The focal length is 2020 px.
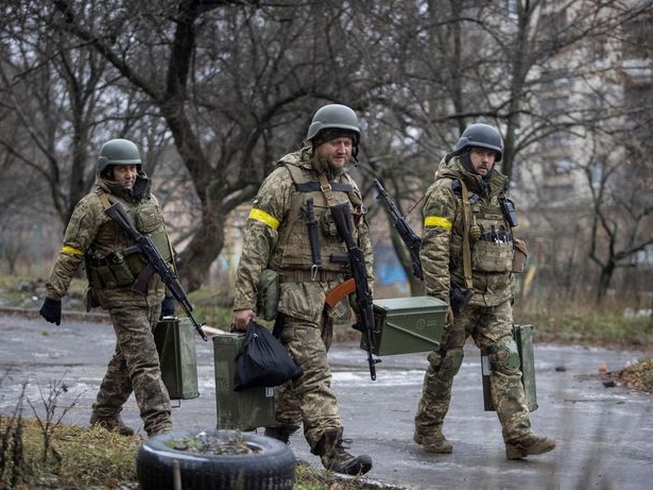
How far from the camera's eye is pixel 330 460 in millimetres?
11786

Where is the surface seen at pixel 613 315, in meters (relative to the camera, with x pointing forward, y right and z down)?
(37.39, 5.31, 1.30)

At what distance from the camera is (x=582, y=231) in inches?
2243

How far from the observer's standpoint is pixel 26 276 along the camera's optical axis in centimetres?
4826

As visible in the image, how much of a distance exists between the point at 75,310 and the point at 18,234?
42.5 metres

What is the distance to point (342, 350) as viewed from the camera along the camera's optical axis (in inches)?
1115

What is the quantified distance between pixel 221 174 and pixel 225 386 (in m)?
23.0

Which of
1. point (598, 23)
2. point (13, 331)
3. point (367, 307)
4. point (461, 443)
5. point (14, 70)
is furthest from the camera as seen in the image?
point (14, 70)

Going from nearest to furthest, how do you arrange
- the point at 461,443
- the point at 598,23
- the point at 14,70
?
the point at 461,443, the point at 598,23, the point at 14,70

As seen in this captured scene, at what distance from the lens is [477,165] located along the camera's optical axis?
46.8 feet

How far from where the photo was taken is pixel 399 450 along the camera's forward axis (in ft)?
47.0

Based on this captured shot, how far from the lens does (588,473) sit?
6.52 metres

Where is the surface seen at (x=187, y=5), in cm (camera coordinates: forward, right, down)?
(3164, -218, -375)

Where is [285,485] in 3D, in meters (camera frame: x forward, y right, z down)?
(8.93, -0.18, 1.06)

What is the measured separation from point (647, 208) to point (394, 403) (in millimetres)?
25788

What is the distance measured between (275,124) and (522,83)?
4.62 meters

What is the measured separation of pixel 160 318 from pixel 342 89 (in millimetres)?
17772

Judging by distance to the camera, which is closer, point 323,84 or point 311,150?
point 311,150

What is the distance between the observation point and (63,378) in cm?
1938

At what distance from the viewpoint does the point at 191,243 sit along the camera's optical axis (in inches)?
1385

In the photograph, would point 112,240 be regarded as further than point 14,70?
No

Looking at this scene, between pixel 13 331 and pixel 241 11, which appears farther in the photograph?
pixel 241 11

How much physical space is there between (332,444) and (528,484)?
1.27 m
